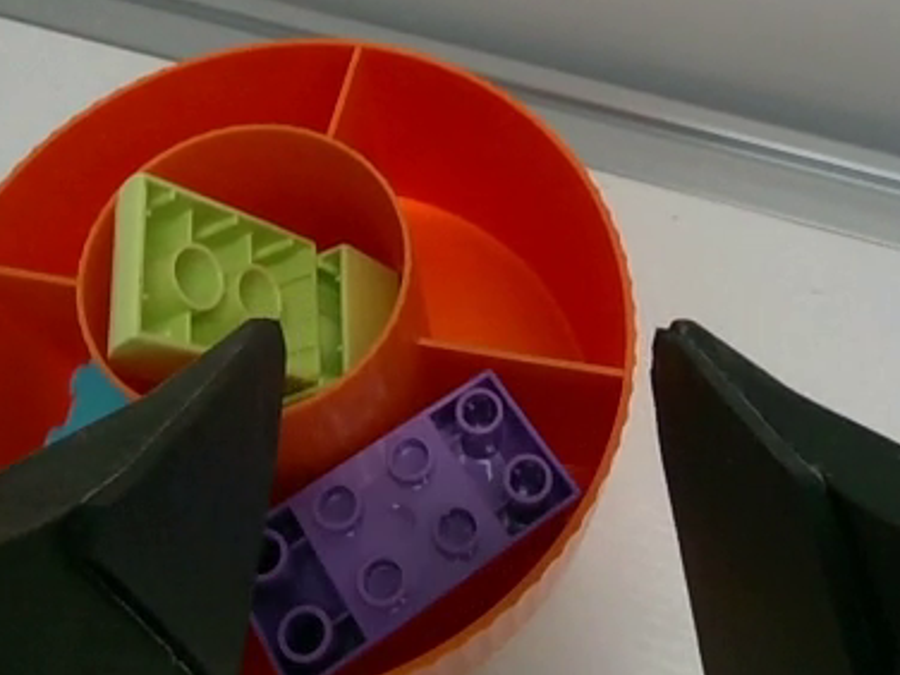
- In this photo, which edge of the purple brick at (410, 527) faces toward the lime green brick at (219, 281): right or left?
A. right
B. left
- B.
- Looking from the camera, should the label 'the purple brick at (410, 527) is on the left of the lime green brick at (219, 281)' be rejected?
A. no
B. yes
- B.
